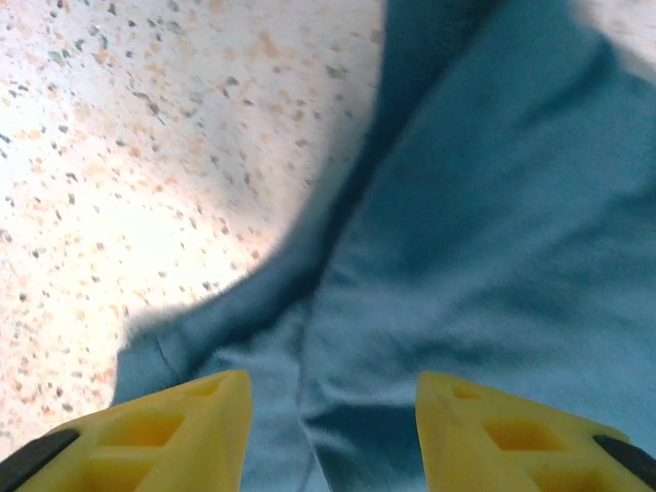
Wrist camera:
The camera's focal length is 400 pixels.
Estimate the distance from the camera to the spot at pixel (330,347). A rough figure will do.
Answer:
0.13 m
What's the depth of the spot at pixel (83,409) in this frame? A rough figure will do.
Answer:
0.15 m
please estimate depth for the cloth at (492,224)
A rough figure will do.
Answer:
0.12 m
